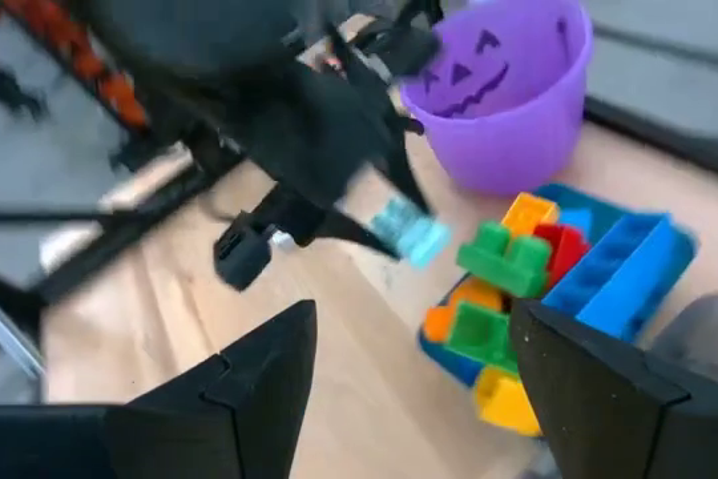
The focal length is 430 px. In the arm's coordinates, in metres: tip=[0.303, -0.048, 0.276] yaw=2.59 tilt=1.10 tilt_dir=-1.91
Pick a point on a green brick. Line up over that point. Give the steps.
Green brick: pixel (479, 338)
Going straight down, the gripper lands: below the image
Error right in the image ~ -0.005 m
Error up in the image ~ 0.075 m
Image right, in the arm's axes = (cos(yaw), sin(yaw)) = (cos(2.59), sin(2.59)) = (-0.852, 0.524)
Image up, in the arm's axes = (-sin(yaw), cos(yaw)) = (-0.524, -0.852)
Move = error right * image right + error up * image up = -0.005 * (-0.852, 0.524) + 0.075 * (-0.524, -0.852) = (-0.035, -0.067) m
Goal = tip + move = (0.303, -0.048) + (-0.035, -0.067) = (0.268, -0.115) m
Length of the move = sqrt((-0.035)**2 + (-0.067)**2) = 0.076 m
Lined up already (within 0.02 m)? 0.076 >= 0.02, so no
